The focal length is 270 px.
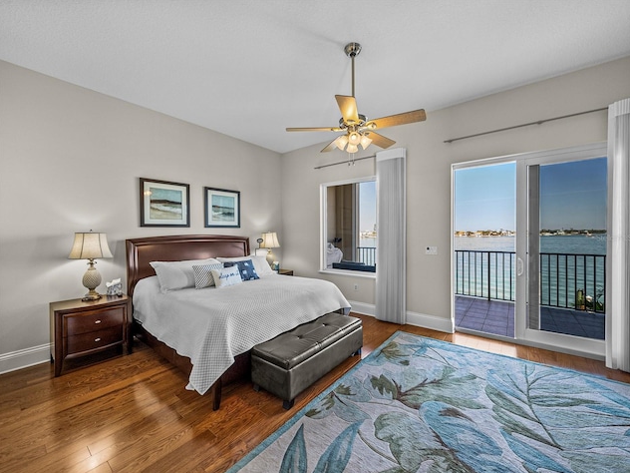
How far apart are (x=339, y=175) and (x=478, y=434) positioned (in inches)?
154

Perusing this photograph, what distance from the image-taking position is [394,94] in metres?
3.34

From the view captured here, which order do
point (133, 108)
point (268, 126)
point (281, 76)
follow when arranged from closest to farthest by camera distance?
point (281, 76), point (133, 108), point (268, 126)

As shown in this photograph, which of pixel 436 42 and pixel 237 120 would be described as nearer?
pixel 436 42

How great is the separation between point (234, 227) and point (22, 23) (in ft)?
10.4

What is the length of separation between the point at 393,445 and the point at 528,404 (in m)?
1.24

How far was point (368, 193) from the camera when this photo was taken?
4760 millimetres

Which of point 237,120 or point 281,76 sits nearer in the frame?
point 281,76

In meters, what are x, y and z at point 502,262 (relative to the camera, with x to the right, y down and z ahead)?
(3.53, 0.49, 5.08)

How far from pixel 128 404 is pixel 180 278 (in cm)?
137

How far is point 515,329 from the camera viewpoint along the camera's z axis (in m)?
3.34

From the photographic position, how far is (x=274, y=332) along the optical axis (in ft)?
8.07

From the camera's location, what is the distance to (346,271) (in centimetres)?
492

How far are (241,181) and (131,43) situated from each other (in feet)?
8.48

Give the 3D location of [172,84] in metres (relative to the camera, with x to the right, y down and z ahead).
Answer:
(-1.62, -1.73, 3.09)

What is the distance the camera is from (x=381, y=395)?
7.36 feet

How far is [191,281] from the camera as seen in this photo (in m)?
3.32

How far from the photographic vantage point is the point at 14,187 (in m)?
2.70

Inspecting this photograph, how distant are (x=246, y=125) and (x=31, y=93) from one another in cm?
237

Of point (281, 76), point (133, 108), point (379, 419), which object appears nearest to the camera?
point (379, 419)

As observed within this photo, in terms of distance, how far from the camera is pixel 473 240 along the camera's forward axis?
4.74 metres

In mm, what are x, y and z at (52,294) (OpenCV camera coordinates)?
(-2836, 628, 2918)

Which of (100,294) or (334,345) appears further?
(100,294)
